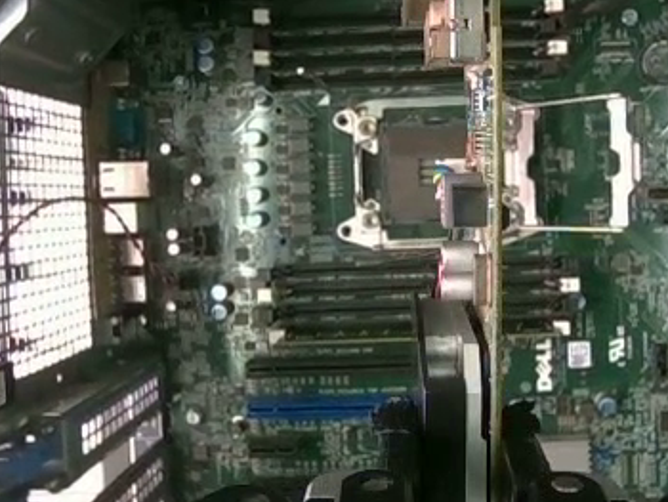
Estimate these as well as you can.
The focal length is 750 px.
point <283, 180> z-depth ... 38.2 cm
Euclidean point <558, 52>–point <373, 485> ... 28.5 cm
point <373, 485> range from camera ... 11.2 cm
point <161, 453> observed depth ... 39.3 cm
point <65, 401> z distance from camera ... 31.2 cm
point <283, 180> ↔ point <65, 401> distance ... 14.3 cm
